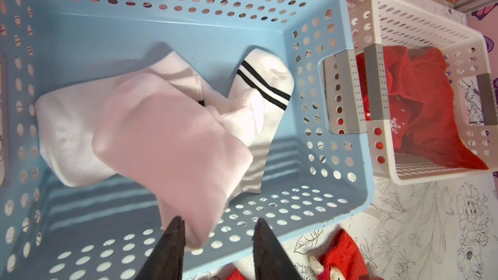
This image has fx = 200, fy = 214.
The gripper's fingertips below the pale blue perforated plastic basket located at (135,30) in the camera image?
yes
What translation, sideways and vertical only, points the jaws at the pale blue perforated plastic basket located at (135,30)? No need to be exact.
9cm left / 7cm up
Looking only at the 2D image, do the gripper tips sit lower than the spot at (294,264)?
no
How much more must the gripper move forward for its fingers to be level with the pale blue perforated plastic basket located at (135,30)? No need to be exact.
around 16cm
